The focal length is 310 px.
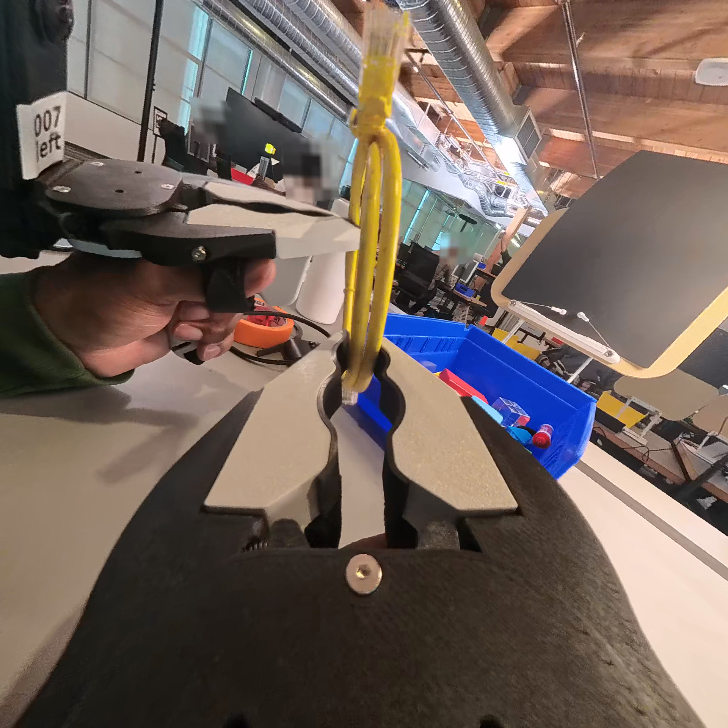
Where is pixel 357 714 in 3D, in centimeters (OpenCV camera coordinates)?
(-0.1, 4.3, 3.8)

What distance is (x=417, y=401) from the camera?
93 millimetres

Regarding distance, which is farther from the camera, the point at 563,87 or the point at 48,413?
the point at 563,87

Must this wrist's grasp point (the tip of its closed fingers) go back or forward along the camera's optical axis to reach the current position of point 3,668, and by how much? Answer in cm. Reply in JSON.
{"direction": "back", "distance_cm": 4.9}

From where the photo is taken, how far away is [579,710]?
3.8 centimetres

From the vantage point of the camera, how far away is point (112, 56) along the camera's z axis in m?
4.289

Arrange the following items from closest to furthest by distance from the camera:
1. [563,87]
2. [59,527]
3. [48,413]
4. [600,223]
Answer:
[59,527] → [48,413] → [600,223] → [563,87]

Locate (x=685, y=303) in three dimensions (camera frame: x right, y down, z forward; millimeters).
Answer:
(510, -96, 485)

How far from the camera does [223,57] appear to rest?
4944mm

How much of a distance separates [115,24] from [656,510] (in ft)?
23.718

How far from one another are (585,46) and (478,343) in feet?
13.285

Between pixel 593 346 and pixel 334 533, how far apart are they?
1.803 feet

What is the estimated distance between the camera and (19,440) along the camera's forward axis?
0.546 ft

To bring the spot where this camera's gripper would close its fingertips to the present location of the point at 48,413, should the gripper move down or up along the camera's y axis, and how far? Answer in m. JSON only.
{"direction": "down", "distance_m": 0.045}

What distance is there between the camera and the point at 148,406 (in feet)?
0.727

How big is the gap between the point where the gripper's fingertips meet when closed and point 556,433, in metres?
0.384

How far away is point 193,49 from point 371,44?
709.2cm

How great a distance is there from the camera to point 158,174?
6.67 inches

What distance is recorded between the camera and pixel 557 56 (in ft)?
9.422

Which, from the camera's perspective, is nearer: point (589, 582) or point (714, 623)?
point (589, 582)

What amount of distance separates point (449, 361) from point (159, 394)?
426 mm

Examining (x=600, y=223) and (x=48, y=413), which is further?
(x=600, y=223)

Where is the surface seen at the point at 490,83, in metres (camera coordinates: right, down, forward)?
(1.276, -2.841, 3.090)

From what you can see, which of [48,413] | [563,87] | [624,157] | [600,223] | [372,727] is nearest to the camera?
[372,727]

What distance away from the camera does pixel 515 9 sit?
311.5 cm

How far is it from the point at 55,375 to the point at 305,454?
0.194 m

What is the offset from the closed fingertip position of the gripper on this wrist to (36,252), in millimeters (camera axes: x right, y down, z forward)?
(-165, -42, 2)
